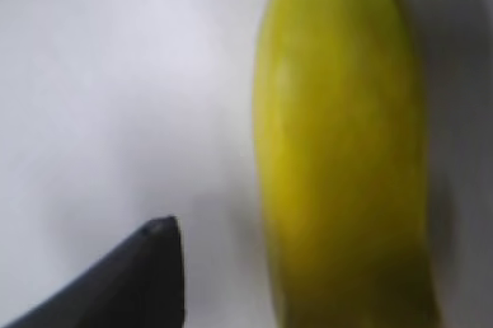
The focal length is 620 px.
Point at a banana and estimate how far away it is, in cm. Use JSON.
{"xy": [339, 144], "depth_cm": 11.0}
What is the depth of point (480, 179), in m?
0.15
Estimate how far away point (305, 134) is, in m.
0.11
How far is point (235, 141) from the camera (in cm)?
14.7
